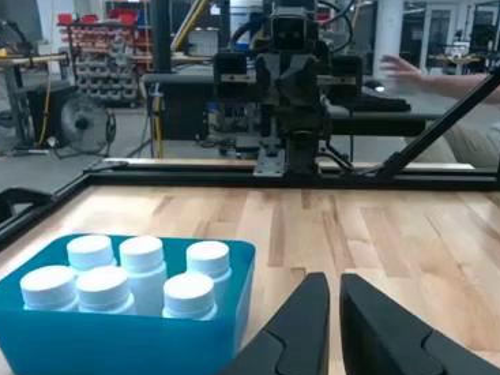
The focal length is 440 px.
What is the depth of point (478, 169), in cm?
81.3
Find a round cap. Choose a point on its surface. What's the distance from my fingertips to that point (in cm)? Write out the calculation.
Where the fingertips would meet: pixel (335, 292), depth ≈ 11.0 cm
Round cap: pixel (188, 288), depth ≈ 31.1 cm
Ahead = object depth - fingertip depth = 31.1 - 11.0 = 20.1 cm
Right of the fingertips ≈ -8.4 cm
Down from the fingertips ≈ 3.2 cm
Total distance = sqrt(ahead^2 + right^2 + down^2) = sqrt(20.1^2 + (-8.4)^2 + 3.2^2) = 22.0 cm
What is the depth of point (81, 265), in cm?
36.6
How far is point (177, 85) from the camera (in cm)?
112.5
